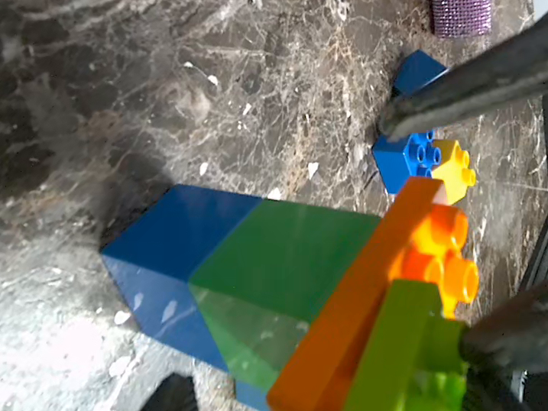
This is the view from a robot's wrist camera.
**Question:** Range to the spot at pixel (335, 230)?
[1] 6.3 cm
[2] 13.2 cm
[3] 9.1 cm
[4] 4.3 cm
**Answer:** [2] 13.2 cm

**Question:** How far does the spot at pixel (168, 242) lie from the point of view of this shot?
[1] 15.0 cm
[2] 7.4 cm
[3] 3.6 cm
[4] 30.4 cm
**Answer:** [1] 15.0 cm

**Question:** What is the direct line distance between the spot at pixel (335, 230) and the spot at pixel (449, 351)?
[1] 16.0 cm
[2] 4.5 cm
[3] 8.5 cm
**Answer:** [2] 4.5 cm

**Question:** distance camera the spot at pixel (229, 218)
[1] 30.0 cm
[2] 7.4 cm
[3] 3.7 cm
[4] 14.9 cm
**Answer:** [4] 14.9 cm

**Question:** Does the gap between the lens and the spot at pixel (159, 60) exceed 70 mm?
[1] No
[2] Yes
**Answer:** [2] Yes

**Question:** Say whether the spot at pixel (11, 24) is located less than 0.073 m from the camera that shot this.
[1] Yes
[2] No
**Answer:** [2] No

